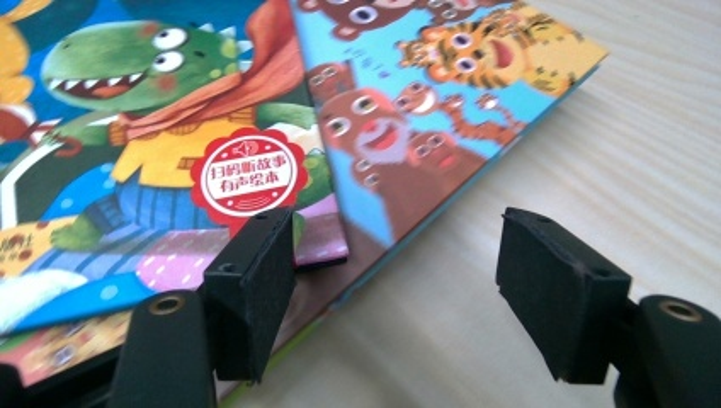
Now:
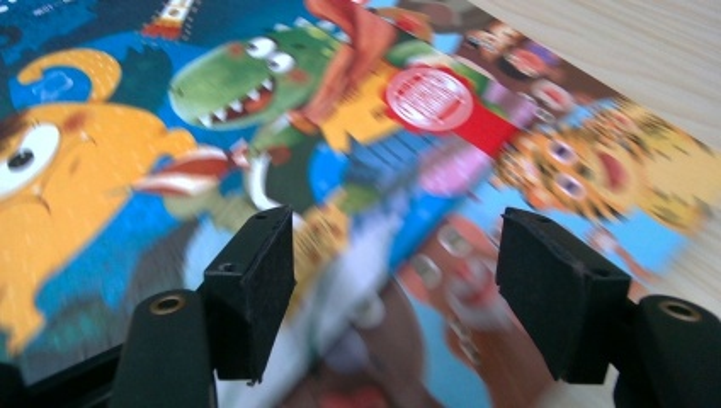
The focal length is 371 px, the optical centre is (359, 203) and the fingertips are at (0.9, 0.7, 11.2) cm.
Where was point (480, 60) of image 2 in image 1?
out of view
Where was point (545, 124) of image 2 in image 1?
[450, 21]
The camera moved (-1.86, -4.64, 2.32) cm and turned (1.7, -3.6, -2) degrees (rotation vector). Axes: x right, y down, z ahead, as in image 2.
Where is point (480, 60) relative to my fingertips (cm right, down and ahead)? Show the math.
In image 1: out of view, so can't triangulate
Estimated depth: about 16.5 cm
Right of the camera = (x - centre x) * depth / focal length = (480 - 359) * 16.5 / 371 = 5.4 cm
Down from the camera = (y - centre y) * depth / focal length = (60 - 203) * 16.5 / 371 = -6.4 cm
Offset = (right, down, depth) - fingertips = (5.4, -6.4, 16.5) - (0.9, 0.7, 11.2) = (4.5, -7.1, 5.3) cm
If I closed now, would that point be between the fingertips? no
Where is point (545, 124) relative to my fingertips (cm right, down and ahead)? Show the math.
In image 1: (450, 21)
Lens distortion: small
Without the rotation = (450, 21) rotated by (-1.7, 3.6, 2) degrees = (480, 35)
Disparity in y = 35 - 124 = -89 px
Pixels from centre = 35 - 203 = -168 px
Depth = (focal length * move down - pixels from centre * move ahead) / disparity = (371 * (-4.64) - (-168) * 2.32) / (-89) = (-1721.44 - (-389.76)) / (-89) = -1331.68 / (-89) = 15.0 cm
Right of the camera = (x - centre x) * depth / focal length = (545 - 359) * 15.0 / 371 = 7.5 cm
Down from the camera = (y - centre y) * depth / focal length = (124 - 203) * 15.0 / 371 = -3.2 cm
Offset = (right, down, depth) - fingertips = (7.5, -3.2, 15.0) - (0.9, 0.7, 11.2) = (6.6, -3.9, 3.8) cm
If I closed now, would that point be between the fingertips? no
